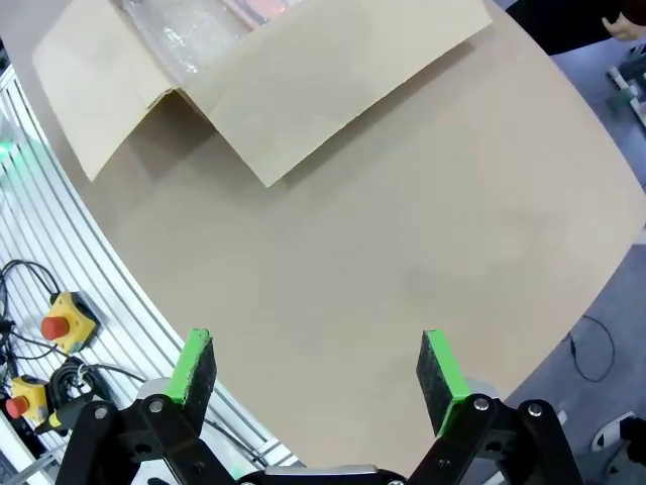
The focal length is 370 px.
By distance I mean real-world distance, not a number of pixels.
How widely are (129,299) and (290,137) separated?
404 millimetres

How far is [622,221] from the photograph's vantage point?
1.259 feet

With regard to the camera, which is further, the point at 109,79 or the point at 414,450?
the point at 414,450

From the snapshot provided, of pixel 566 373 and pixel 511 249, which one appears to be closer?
pixel 511 249

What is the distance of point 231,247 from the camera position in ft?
1.294

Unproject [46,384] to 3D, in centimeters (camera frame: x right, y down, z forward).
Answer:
(-55.5, 27.0, 54.4)

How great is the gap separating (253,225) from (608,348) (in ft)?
5.293

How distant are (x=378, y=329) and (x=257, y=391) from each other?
15.5 cm

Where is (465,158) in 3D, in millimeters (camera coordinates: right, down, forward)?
(163, -105, 388)

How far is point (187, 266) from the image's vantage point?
39.6 cm

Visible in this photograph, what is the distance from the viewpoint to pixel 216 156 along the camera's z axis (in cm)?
39.4

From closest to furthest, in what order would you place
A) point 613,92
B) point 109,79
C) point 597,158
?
point 109,79
point 597,158
point 613,92

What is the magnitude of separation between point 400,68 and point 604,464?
80.01 inches

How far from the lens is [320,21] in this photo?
0.994 feet

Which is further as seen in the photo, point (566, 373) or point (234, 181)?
point (566, 373)

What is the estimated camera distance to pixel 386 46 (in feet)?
1.083

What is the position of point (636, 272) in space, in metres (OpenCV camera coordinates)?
(1.401, 0.101, 1.200)

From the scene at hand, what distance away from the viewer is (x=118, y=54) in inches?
11.69

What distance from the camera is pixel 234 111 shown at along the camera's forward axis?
0.317 meters

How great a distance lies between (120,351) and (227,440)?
23.8cm

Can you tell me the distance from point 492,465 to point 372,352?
52.42 inches

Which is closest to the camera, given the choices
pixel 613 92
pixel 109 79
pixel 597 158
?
pixel 109 79

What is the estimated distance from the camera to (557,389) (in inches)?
47.78
